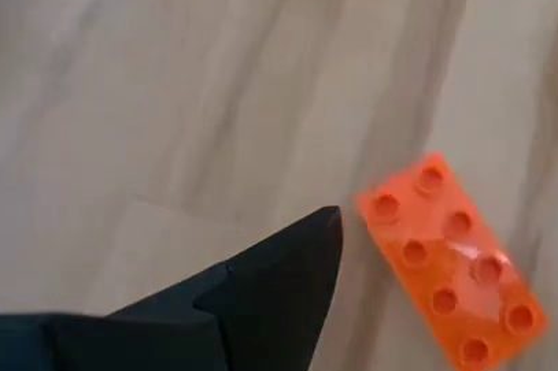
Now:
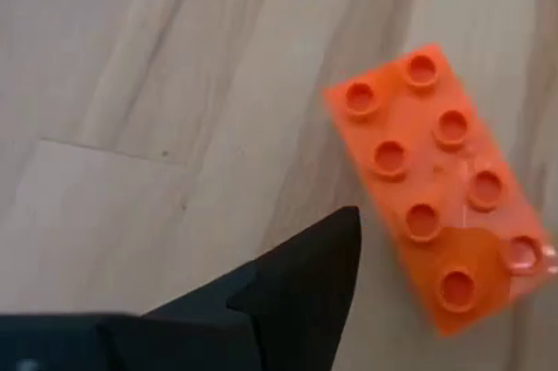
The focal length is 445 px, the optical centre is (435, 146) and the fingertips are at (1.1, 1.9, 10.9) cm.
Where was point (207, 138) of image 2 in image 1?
[268, 206]
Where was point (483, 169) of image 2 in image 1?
[484, 257]
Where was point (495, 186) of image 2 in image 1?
[495, 269]
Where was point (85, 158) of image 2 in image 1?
[168, 215]
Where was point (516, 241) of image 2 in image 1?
[514, 311]
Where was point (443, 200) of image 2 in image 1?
[455, 283]
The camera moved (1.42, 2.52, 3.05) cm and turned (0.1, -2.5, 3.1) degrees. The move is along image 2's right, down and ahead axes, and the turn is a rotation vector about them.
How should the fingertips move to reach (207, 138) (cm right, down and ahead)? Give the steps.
Match in image 1: (268, 206)
Lens distortion: small
Corrected for the turn = (268, 206) rotated by (-0.1, 2.5, -3.1) degrees = (293, 214)
Disparity in x = 293 − 207 = 86 px
Pixels from centre = 293 − 435 = -142 px
Depth = (focal length × move right − pixels from centre × move ahead) / disparity = (445 × 1.42 − (-142) × 3.05) / 86 = (631.9 − (-433.1)) / 86 = 1065 / 86 = 12.4 cm
Right of the camera = (x − centre x) × depth / focal length = (207 − 435) × 12.4 / 445 = -6.4 cm
Down from the camera = (y − centre y) × depth / focal length = (138 − 146) × 12.4 / 445 = -0.2 cm
Offset = (right, down, depth) − fingertips = (-6.4, -0.2, 12.4) − (1.1, 1.9, 10.9) = (-7.5, -2.1, 1.5) cm
Would the fingertips close on that exact spot? no
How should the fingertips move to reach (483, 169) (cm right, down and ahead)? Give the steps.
Match in image 1: (484, 257)
Lens distortion: small
Corrected for the turn = (484, 257) rotated by (-0.1, 2.5, -3.1) degrees = (510, 255)
Disparity in y = 255 − 169 = 86 px
Pixels from centre = 255 − 146 = 109 px
Depth = (focal length × move down − pixels from centre × move ahead) / disparity = (445 × 2.52 − 109 × 3.05) / 86 = (1121.4 − 332.45) / 86 = 788.95 / 86 = 9.2 cm
Right of the camera = (x − centre x) × depth / focal length = (483 − 435) × 9.2 / 445 = 1.0 cm
Down from the camera = (y − centre y) × depth / focal length = (169 − 146) × 9.2 / 445 = 0.5 cm
Offset = (right, down, depth) − fingertips = (1.0, 0.5, 9.2) − (1.1, 1.9, 10.9) = (-0.1, -1.4, -1.7) cm
Would the fingertips close on that exact spot? no
